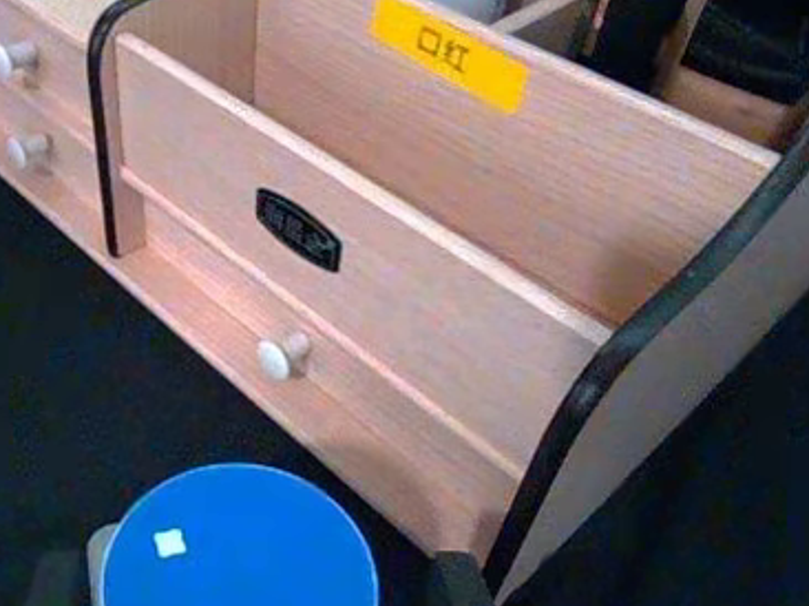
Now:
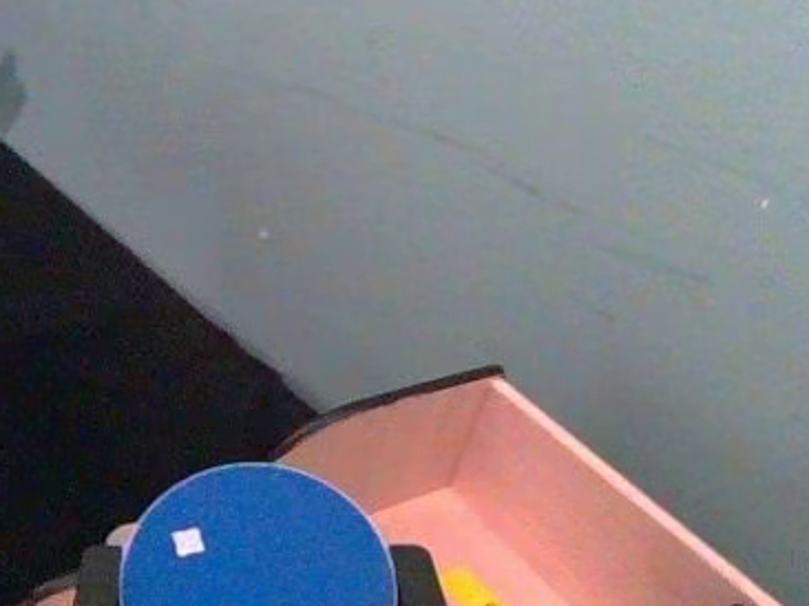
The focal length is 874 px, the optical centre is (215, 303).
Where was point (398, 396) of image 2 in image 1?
out of view
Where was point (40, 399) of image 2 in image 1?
out of view
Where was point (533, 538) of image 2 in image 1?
out of view
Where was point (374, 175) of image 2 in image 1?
out of view
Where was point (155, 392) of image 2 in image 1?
out of view
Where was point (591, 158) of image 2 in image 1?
out of view
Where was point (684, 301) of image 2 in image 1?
out of view
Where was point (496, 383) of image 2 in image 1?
out of view
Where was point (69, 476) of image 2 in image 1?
out of view
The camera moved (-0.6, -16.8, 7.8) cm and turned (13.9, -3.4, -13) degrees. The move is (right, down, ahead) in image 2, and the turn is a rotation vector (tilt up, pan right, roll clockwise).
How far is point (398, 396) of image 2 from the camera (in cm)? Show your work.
In image 1: out of view, so can't triangulate
Depth by eye ≈ 29.6 cm
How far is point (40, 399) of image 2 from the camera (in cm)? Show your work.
In image 1: out of view, so can't triangulate
Depth by eye ≈ 48.5 cm
